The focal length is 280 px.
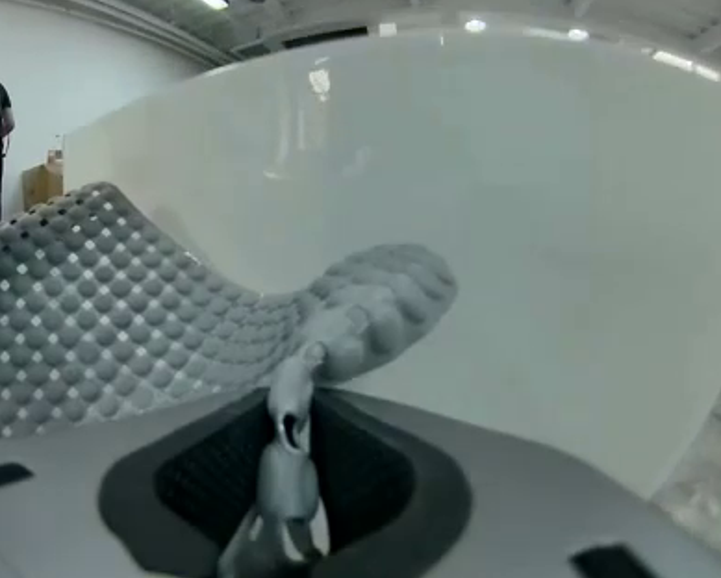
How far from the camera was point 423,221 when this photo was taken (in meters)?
0.33

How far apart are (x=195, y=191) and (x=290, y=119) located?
20.7 cm

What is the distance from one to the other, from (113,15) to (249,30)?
5.839 ft

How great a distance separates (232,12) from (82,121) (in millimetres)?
2249

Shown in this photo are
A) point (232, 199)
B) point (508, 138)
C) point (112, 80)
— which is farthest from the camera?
point (112, 80)

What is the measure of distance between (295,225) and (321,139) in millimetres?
120

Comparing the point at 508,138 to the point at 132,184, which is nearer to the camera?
the point at 508,138

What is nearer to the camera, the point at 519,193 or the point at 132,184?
the point at 519,193

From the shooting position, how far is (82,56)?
1.41 meters

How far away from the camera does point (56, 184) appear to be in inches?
49.46

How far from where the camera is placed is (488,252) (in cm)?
32.3

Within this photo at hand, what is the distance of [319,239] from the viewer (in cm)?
36.6

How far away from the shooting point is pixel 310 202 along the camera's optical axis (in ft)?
1.17

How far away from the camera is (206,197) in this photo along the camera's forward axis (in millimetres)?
389

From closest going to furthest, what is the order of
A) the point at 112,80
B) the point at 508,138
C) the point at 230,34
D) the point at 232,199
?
the point at 508,138
the point at 232,199
the point at 112,80
the point at 230,34

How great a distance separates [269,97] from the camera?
316 millimetres

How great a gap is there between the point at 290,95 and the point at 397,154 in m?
0.17

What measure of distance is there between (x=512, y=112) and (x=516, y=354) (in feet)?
0.95

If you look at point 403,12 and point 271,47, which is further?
point 271,47

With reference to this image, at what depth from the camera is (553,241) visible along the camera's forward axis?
11.92 inches

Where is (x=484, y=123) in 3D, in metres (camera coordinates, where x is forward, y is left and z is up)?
(0.280, -0.148, 0.179)

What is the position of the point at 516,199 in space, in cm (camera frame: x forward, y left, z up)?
(29.9, -17.9, 9.5)

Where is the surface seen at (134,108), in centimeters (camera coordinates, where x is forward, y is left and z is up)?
(36.6, 43.5, 35.5)
